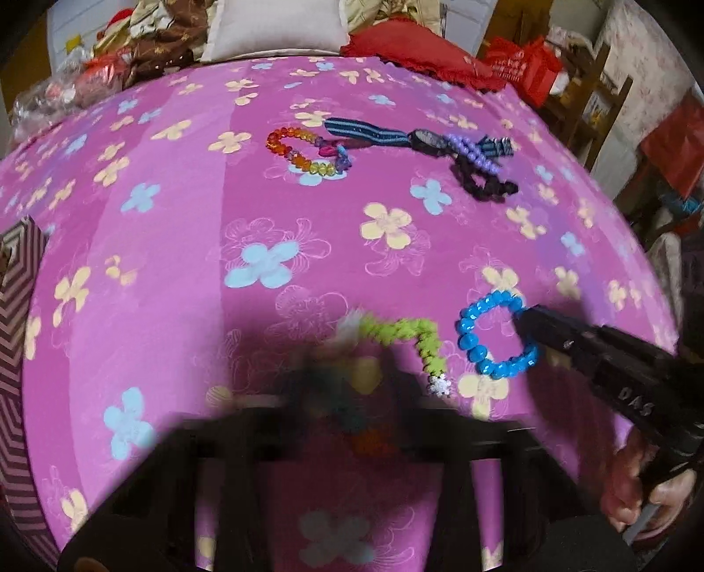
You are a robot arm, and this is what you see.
> what depth is the surface at (144, 349) at
4.5 inches
> Distance of the surface at (339, 131) relative to the surface at (529, 415)?
9.9 inches
> How far does the surface at (391, 331) lie from the point of view of this shot?
5.6 inches
